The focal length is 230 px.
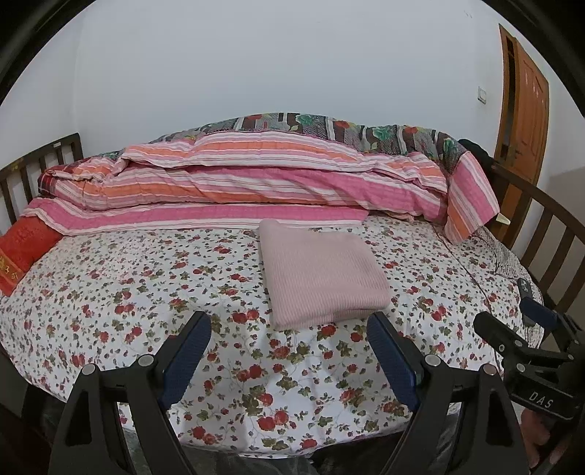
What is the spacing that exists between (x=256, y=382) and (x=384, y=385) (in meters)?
0.167

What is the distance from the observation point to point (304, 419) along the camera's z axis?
0.660 feet

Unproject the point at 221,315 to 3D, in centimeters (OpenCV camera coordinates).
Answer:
(-10.1, 9.8, 31.2)

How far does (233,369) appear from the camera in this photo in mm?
247

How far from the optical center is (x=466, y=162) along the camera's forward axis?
509 millimetres

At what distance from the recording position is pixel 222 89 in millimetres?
595

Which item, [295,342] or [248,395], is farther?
[295,342]

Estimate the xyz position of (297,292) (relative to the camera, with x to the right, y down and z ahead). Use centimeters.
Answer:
(1.3, 6.9, 35.4)

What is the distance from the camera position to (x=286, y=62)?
0.550 metres

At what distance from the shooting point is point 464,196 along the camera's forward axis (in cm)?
52.4

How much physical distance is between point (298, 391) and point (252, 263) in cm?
25.6

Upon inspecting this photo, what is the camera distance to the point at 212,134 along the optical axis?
0.558 metres

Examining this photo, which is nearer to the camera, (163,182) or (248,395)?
(248,395)

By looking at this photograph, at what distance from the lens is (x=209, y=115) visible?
641 mm

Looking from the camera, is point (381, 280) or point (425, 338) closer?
point (425, 338)

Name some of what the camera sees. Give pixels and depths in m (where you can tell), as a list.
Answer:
- pale pink knitted garment (321, 277): 0.386 m
- flowered bed sheet (153, 285): 0.351 m
- red cushion (22, 252)

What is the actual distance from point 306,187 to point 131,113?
779 millimetres

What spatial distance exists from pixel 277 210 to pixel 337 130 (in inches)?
13.72
